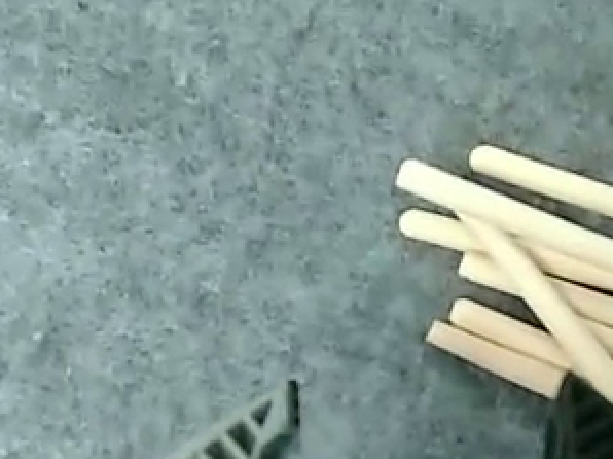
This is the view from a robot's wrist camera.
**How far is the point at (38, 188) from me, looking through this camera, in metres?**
0.165 metres.

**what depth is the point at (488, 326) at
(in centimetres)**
15.1 centimetres.

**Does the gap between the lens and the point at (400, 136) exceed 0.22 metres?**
Nope.

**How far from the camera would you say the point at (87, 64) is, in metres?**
0.166 metres.

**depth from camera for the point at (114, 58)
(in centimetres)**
16.6 centimetres.

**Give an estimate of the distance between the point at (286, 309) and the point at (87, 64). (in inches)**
2.1 inches.

